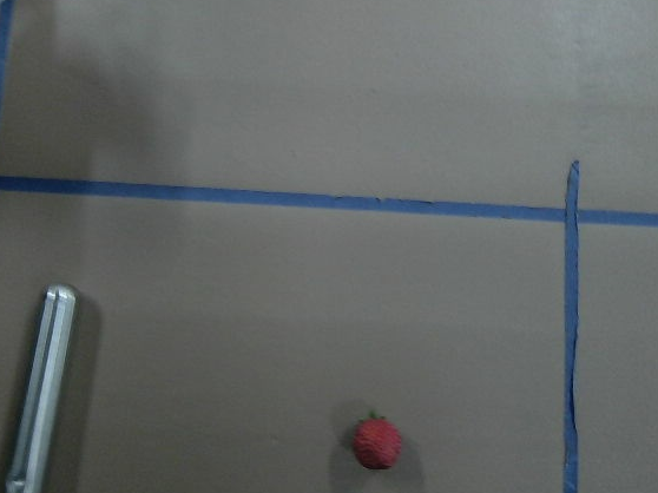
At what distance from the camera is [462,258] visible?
0.363m

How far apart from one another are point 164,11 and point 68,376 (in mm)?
248

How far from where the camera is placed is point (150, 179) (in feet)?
1.176

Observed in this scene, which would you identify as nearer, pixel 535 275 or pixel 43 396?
pixel 43 396

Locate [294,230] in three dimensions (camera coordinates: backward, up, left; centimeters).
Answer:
(-35.9, 1.0, 2.3)

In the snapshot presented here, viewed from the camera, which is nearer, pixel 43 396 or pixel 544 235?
pixel 43 396

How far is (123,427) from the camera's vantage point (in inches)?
13.36

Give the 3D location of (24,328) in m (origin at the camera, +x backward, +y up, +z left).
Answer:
(-0.343, -0.052, 0.192)

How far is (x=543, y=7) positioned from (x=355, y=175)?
18.0 centimetres

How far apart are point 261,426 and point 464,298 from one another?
154 millimetres

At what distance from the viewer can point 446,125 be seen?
1.222 ft

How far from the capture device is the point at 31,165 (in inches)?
14.00

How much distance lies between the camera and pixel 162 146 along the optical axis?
1.185 feet

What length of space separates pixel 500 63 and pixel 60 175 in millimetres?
304

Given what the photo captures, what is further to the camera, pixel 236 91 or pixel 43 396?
pixel 236 91

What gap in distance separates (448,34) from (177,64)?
18.6 cm

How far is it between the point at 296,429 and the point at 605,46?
1.102 feet

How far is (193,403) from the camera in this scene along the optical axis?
1.126 ft

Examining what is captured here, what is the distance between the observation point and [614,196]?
0.373m

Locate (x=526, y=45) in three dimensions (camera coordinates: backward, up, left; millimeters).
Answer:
(-382, 140, -137)

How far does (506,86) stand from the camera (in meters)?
0.378
